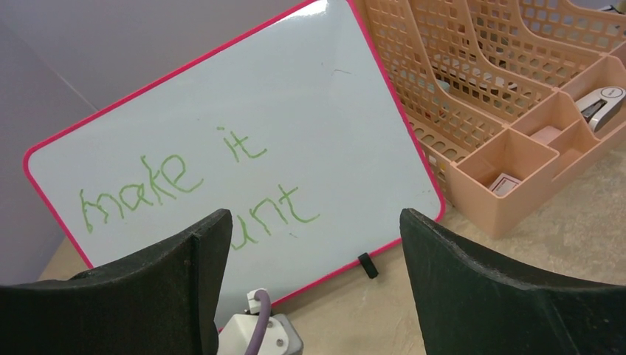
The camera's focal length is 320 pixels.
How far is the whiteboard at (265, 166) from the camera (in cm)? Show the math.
Real size ≈ 41.8 cm
Edge pixels: (85, 260), (396, 98)
Size in the image = √((396 − 85)² + (260 − 98)²) = 351 px
Distance = focal length × real size / size in the image = 320 × 41.8 / 351 = 38.1 cm
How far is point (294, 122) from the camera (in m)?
0.370
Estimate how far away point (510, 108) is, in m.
0.475
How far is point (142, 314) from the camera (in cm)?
7.3
